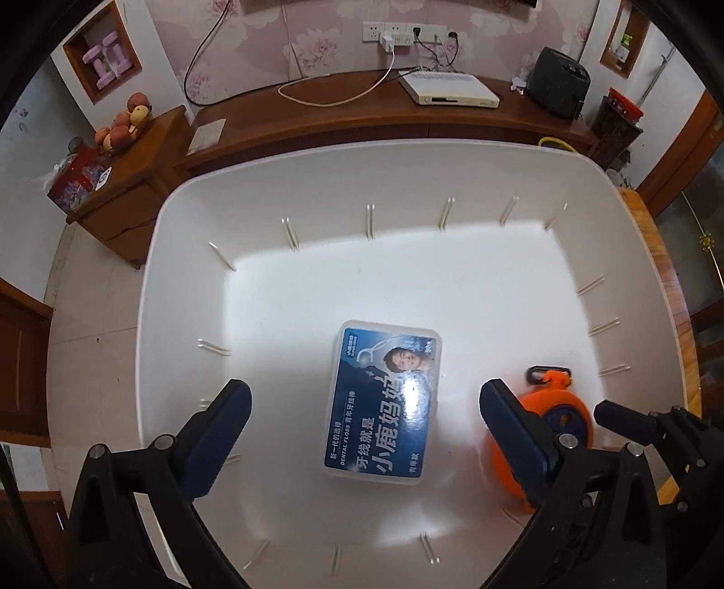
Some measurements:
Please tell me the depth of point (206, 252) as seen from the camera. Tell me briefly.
Point (206, 252) sits 16.8 cm from the camera.
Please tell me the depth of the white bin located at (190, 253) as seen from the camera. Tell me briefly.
The white bin located at (190, 253) sits 14.8 cm from the camera.
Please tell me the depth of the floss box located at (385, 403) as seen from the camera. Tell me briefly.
The floss box located at (385, 403) sits 13.8 cm from the camera.
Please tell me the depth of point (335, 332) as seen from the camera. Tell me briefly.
Point (335, 332) sits 18.6 cm from the camera.
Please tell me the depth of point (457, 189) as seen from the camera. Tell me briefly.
Point (457, 189) sits 17.4 cm from the camera.
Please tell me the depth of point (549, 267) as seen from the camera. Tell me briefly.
Point (549, 267) sits 20.2 cm from the camera.
